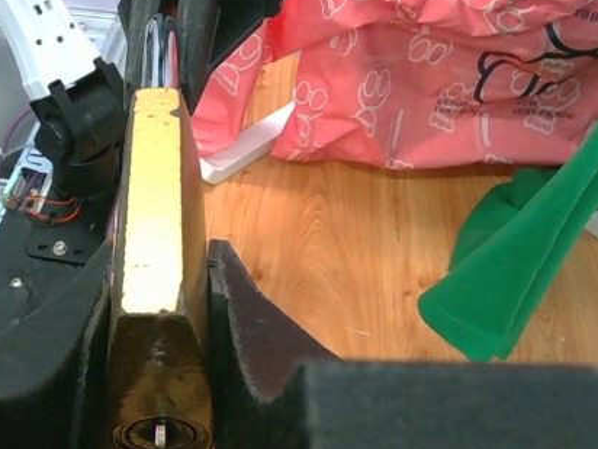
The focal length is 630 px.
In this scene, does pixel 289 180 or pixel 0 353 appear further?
pixel 289 180

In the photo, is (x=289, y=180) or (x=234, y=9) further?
(x=289, y=180)

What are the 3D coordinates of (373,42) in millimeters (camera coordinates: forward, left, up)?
(569, -66, 164)

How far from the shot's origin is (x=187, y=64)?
166 millimetres

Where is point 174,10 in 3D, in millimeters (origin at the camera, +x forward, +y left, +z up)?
(173, 36, 61)

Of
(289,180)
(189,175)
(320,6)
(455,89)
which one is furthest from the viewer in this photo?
(289,180)

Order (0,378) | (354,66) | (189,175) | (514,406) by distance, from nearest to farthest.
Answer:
(514,406) < (0,378) < (189,175) < (354,66)

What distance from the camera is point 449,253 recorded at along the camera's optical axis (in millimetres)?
653

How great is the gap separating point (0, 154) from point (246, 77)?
28.4 centimetres

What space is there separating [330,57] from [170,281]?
1.698 ft

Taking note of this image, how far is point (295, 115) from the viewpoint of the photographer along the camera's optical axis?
639mm

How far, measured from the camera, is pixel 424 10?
50.3cm

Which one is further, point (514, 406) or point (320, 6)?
point (320, 6)

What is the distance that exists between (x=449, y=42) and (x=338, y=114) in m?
0.119

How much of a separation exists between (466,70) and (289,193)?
21.1cm

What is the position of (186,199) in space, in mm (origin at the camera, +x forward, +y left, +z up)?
(102, 19, 4)

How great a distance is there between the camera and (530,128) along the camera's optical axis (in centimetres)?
68.5

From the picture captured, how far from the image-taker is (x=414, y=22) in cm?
53.0

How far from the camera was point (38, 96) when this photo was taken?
1.634 feet

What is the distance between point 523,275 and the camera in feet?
1.277

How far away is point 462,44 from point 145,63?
49.5cm

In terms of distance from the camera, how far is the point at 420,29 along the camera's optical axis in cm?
56.1

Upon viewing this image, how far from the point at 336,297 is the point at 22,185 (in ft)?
1.105
